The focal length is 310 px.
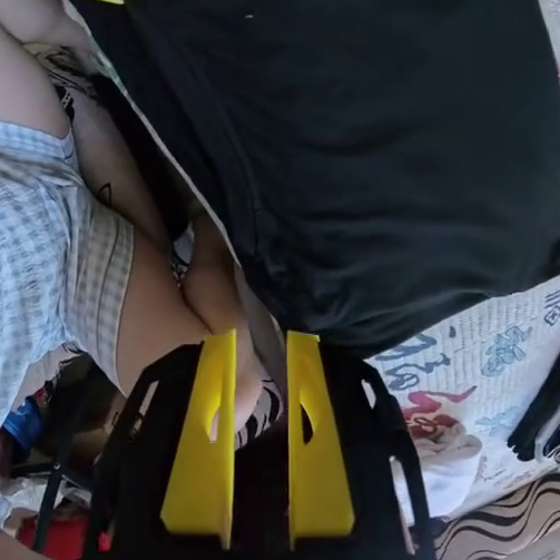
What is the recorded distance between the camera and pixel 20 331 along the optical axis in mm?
292

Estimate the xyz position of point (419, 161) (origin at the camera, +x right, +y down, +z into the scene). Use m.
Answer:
(0.110, -0.097, 0.233)

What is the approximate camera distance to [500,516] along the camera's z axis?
806 millimetres

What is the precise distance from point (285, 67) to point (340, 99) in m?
0.044

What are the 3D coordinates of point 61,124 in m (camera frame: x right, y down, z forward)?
(-0.305, -0.241, 0.365)

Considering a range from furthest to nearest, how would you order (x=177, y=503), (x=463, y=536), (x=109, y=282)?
(x=463, y=536), (x=109, y=282), (x=177, y=503)

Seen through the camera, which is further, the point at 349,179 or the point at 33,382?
the point at 33,382

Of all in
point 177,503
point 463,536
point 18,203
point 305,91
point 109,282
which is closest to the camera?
point 177,503

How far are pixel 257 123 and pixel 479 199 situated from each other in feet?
0.642

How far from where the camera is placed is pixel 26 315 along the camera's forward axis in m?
0.300

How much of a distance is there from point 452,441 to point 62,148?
73.4cm

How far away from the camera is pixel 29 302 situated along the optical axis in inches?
12.00

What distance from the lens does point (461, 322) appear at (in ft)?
1.079

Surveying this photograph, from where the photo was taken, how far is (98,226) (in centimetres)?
40.8

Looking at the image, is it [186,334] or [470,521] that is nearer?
[186,334]

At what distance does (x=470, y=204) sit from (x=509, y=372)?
0.289 metres

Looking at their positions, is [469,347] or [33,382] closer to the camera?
[469,347]

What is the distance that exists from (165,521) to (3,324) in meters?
0.354

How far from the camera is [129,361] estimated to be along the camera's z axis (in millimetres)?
377

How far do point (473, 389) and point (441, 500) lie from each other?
0.740 feet

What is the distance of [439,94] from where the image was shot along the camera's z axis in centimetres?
20.9

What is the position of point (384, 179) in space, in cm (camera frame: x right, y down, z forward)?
(8.1, -8.0, 23.7)

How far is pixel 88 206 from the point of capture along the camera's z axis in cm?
40.2
